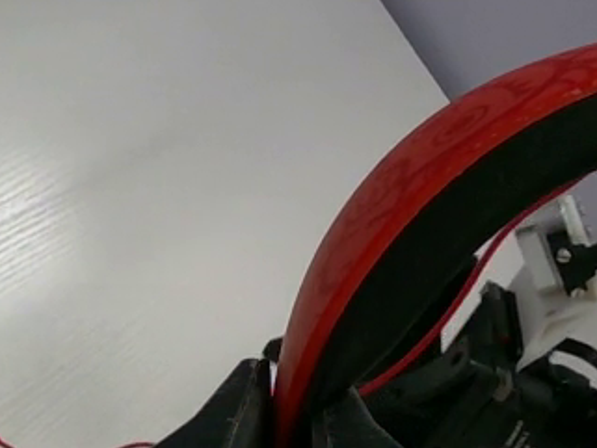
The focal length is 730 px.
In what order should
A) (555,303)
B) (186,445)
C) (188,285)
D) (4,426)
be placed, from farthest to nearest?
(188,285)
(4,426)
(555,303)
(186,445)

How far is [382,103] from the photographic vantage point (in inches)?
30.35

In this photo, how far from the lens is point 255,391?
0.119 m

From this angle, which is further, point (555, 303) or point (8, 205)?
point (8, 205)

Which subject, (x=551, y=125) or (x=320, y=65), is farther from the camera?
(x=320, y=65)

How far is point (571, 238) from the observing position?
0.973 ft

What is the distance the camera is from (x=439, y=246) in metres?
0.109

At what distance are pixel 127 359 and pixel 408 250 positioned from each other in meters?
0.432

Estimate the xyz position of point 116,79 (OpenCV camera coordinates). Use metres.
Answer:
(-0.144, -0.114, 0.594)

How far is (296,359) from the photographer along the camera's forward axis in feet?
0.370

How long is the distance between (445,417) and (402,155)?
0.216 meters

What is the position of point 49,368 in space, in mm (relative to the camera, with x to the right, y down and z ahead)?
(-163, 95, 474)

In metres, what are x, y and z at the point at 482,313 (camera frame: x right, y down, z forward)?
(0.086, 0.042, 0.336)

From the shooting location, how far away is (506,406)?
0.315m

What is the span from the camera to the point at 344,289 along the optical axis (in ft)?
0.355

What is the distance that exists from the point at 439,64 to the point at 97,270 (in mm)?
496

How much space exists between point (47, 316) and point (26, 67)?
0.191 metres

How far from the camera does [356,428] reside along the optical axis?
0.100 meters

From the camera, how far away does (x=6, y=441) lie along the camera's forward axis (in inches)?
17.37

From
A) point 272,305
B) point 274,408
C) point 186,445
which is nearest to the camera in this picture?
point 186,445

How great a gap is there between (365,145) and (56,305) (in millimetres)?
357

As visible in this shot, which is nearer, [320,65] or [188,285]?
[188,285]

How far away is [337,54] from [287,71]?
0.077 metres
